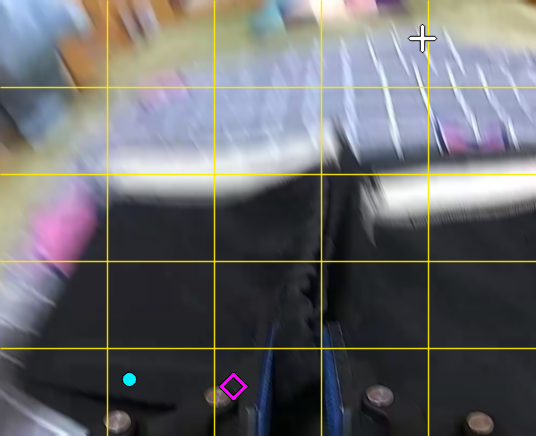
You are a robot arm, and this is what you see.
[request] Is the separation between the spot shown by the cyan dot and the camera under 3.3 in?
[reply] No.
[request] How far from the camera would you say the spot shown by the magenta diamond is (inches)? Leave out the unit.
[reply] 3.1
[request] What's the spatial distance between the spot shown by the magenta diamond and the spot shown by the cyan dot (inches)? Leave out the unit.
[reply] 5.5
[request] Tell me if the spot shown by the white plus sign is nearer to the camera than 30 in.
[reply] Yes.
